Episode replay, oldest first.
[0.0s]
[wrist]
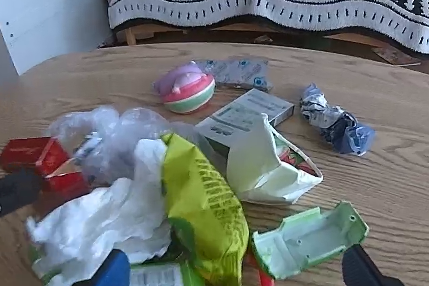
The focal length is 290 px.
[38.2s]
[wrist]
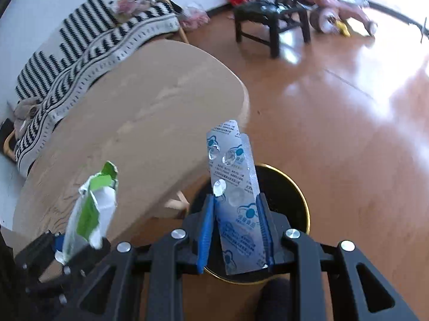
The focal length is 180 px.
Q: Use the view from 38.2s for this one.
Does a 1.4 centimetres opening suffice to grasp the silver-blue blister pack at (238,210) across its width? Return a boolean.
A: False
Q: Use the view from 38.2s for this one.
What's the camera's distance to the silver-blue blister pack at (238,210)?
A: Approximately 10.2 centimetres.
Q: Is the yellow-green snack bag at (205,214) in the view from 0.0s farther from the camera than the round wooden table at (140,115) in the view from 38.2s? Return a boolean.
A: False
